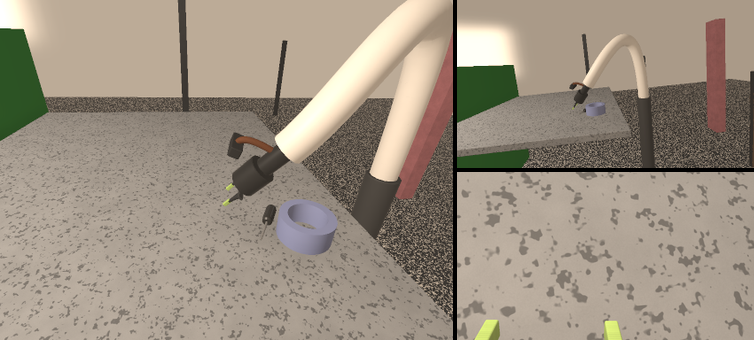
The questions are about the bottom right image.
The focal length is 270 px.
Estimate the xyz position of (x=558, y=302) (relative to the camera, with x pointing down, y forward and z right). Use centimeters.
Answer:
(2.4, 13.7, -2.4)

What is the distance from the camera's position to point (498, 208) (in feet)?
0.48

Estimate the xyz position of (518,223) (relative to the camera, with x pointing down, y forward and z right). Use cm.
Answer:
(-1.8, 14.6, -4.8)

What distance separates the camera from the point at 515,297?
0.13m

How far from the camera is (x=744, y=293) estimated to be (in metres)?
0.17

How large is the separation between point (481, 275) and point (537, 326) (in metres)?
0.04

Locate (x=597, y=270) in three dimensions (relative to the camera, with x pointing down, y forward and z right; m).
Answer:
(0.008, 0.149, -0.004)

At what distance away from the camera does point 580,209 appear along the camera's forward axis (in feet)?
0.52

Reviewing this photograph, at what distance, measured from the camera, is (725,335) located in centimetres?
15.8

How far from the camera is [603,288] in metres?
0.15

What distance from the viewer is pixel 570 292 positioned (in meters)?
0.14

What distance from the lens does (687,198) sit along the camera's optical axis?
0.19 m

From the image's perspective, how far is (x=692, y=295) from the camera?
161mm
